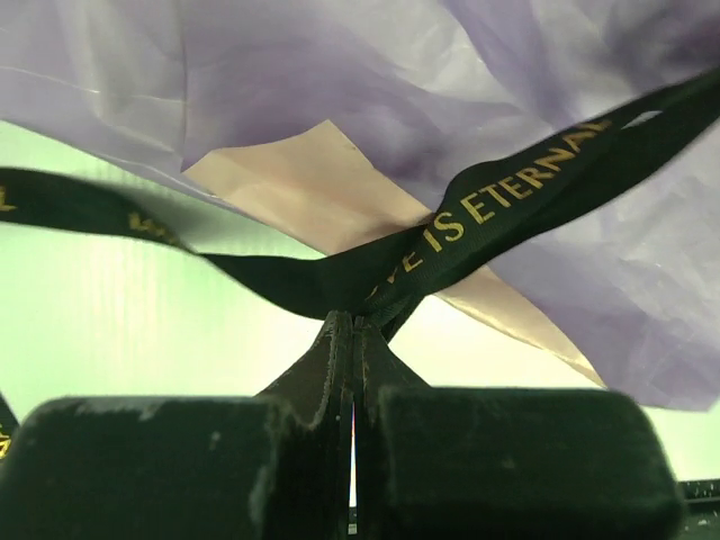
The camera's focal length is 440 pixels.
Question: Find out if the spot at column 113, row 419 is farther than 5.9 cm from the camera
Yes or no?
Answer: No

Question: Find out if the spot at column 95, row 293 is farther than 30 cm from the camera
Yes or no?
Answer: No

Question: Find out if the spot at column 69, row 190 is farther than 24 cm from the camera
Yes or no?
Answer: No

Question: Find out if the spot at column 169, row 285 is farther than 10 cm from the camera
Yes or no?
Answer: Yes

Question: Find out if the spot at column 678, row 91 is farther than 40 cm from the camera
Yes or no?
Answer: No

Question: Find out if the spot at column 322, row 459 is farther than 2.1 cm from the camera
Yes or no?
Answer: Yes

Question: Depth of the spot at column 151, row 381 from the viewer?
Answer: Around 22.7 cm

